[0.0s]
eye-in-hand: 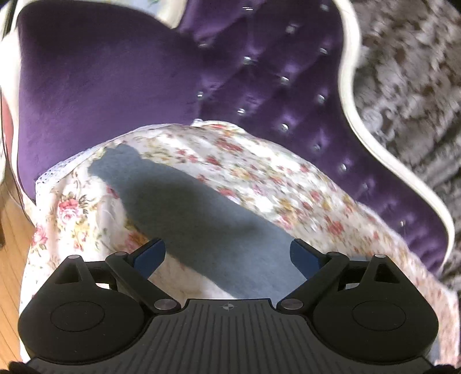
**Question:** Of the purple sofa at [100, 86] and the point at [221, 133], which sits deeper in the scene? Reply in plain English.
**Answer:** The point at [221, 133] is the farther one.

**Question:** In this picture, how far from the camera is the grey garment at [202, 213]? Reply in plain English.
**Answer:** It's roughly 22 cm from the lens.

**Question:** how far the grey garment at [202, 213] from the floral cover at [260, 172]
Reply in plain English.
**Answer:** About 16 cm apart.

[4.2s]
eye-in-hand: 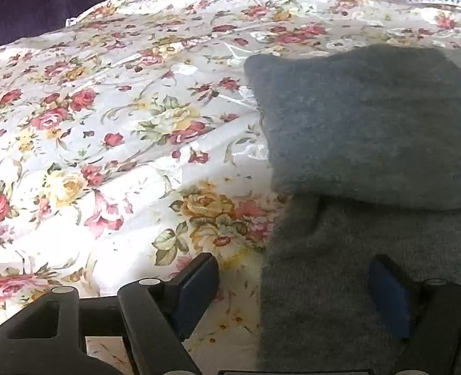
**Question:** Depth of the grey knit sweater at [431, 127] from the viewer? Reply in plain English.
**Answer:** 20 cm.

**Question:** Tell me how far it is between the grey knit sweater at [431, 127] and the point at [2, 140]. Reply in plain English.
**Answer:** That's roughly 27 cm.

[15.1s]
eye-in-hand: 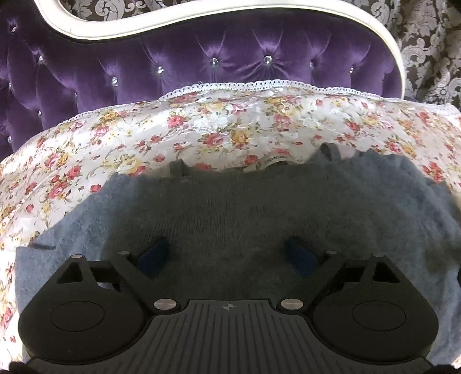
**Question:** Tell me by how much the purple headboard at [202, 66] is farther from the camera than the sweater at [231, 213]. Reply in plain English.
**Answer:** Looks like 17 cm.

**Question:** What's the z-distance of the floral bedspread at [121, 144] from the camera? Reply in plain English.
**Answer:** About 23 cm.

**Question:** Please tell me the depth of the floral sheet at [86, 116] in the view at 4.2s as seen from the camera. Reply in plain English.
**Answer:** The camera is 25 cm from the floral sheet at [86, 116] in the view at 4.2s.

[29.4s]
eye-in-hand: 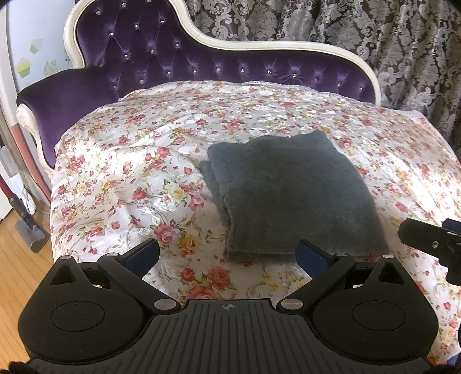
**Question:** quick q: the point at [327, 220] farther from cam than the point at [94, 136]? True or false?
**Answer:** false

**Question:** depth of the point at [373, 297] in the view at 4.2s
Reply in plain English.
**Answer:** Somewhere near 12 cm.

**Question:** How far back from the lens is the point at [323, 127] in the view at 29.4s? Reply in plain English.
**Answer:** 47 cm from the camera.

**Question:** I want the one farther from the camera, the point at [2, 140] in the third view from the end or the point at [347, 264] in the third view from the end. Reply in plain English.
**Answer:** The point at [2, 140] in the third view from the end sits farther back.

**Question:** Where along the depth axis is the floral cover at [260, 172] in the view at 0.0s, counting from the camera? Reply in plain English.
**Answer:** Somewhere near 35 cm.

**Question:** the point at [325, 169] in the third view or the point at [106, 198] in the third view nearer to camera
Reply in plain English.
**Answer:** That's the point at [106, 198] in the third view.

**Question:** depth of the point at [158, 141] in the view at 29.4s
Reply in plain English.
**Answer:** 43 cm.

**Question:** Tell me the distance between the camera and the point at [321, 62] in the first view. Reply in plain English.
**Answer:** The depth is 39 cm.

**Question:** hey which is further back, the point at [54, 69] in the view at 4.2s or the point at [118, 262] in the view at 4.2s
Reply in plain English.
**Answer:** The point at [54, 69] in the view at 4.2s.

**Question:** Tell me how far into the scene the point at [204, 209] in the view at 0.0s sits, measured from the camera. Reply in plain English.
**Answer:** The camera is 23 cm from the point at [204, 209] in the view at 0.0s.

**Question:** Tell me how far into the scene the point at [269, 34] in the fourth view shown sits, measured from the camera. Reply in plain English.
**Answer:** It's about 63 cm away.

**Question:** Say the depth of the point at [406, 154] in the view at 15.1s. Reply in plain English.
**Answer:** 21 cm or so.

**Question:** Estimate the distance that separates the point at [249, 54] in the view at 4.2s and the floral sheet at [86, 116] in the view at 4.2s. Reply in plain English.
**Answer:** About 13 cm apart.

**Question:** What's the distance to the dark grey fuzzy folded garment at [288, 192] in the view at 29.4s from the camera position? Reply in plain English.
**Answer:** It's 22 cm away.

